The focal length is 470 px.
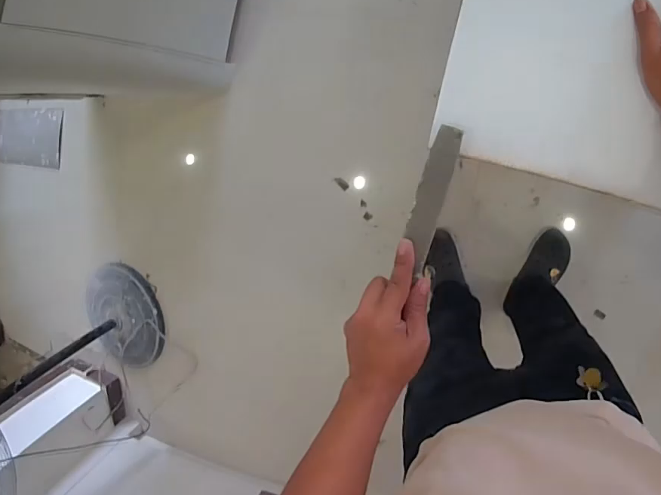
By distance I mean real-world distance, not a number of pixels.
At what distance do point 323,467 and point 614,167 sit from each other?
386 mm

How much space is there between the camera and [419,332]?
43.6 centimetres

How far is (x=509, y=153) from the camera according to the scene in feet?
1.279

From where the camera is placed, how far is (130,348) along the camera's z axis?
5.285ft

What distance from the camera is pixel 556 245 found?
108.3 cm

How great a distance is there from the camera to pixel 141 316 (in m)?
1.565

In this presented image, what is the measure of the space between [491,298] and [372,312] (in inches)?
32.46

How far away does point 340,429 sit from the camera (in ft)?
1.374

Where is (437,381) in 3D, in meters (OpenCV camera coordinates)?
(0.151, 0.196, 0.644)

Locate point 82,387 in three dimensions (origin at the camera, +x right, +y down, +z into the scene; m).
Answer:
(-1.025, 0.517, 1.612)

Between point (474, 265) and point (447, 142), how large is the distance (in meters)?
0.841

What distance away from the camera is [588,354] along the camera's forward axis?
0.663 metres

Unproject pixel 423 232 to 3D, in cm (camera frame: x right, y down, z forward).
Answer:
(8.6, -1.4, 42.5)

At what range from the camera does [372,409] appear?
42.0cm

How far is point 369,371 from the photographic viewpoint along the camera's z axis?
430 mm
